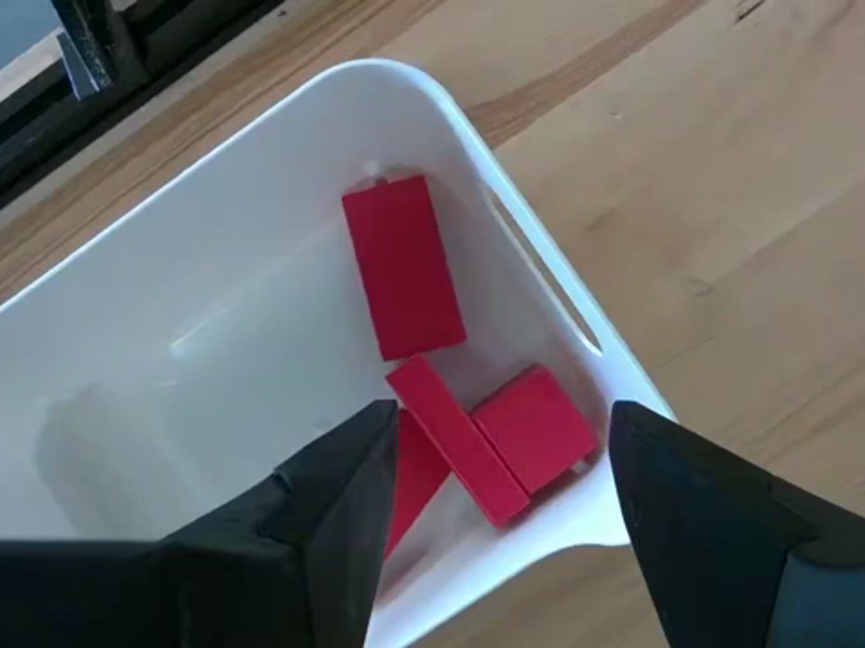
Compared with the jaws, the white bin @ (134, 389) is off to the left.
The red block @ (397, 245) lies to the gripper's left.
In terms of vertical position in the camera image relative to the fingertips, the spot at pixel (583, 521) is further down.
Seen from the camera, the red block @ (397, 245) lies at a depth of 0.206m.
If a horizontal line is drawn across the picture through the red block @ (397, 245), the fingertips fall below it.
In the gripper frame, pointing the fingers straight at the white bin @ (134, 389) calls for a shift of 0.136m to the left and 0.043m down.
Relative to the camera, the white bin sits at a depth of 0.225m.
